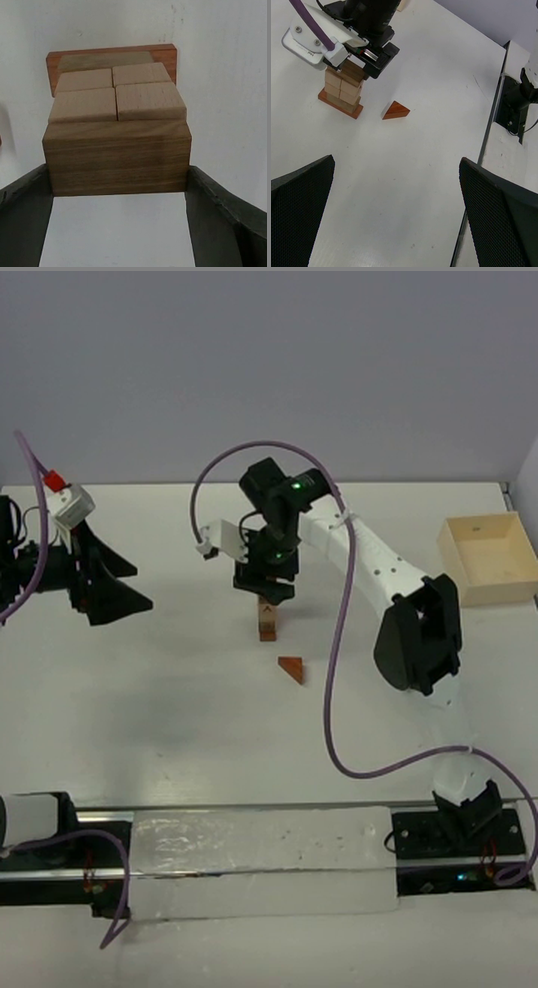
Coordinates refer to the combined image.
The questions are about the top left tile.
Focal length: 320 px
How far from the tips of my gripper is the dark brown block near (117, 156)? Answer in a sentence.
The gap from the gripper tips to the dark brown block near (117, 156) is around 19 millimetres.
